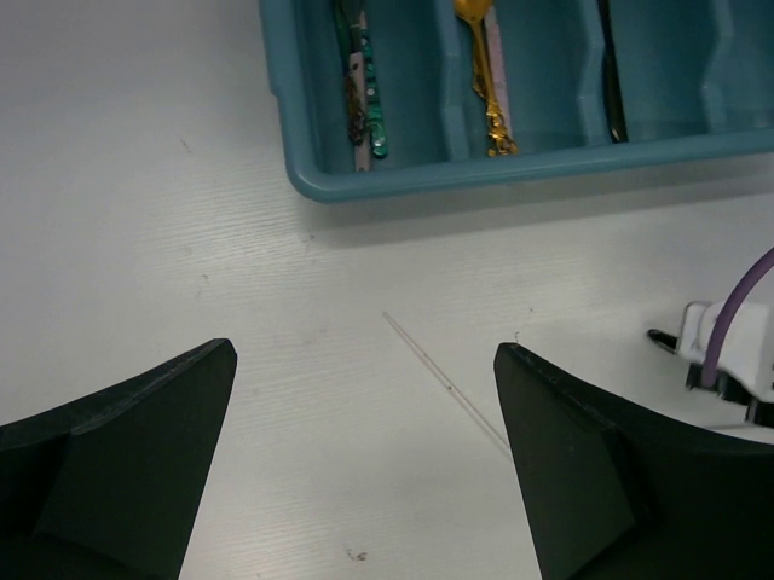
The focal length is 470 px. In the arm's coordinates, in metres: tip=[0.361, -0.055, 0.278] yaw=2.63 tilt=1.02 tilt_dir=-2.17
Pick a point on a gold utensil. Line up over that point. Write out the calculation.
Gold utensil: pixel (503, 144)
Where the gripper would land: (330, 357)
Offset right in the image ≈ 0.149 m
Offset up in the image ≈ 0.192 m
Image right, in the arm's axes = (cos(yaw), sin(yaw)) = (cos(2.63), sin(2.63)) = (-0.872, 0.490)
Image up, in the arm's axes = (-sin(yaw), cos(yaw)) = (-0.490, -0.872)
Move = offset right × image right + offset up × image up = 0.149 × (-0.872, 0.490) + 0.192 × (-0.490, -0.872) = (-0.224, -0.094) m
New position = tip + move = (0.361, -0.055) + (-0.224, -0.094) = (0.137, -0.149) m
Distance to move = √((-0.224)² + (-0.094)²) = 0.243 m
Lined up already (within 0.02 m)? 0.243 ≥ 0.02, so no
